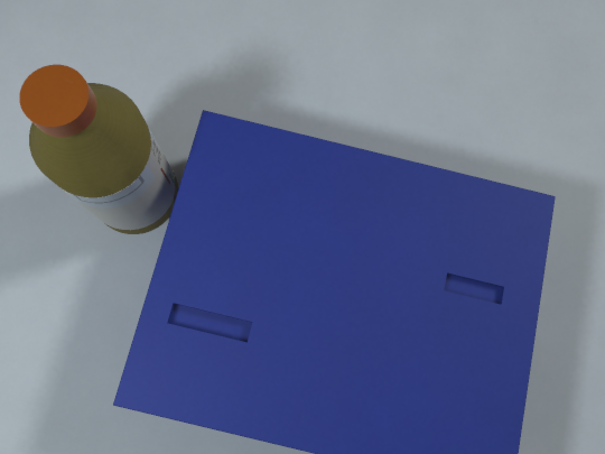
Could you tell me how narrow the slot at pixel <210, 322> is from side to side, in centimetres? around 1.2 cm
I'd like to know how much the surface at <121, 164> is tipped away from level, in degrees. around 63 degrees
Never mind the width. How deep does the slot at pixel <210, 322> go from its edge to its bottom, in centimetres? around 0.6 cm
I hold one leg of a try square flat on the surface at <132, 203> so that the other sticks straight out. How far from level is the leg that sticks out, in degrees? around 0 degrees
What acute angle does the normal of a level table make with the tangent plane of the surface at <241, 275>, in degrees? around 90 degrees
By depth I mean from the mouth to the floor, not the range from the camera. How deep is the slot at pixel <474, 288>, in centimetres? around 0.4 cm
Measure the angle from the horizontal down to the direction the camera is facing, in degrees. around 77 degrees
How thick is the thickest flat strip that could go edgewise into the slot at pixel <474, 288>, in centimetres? around 1.1 cm
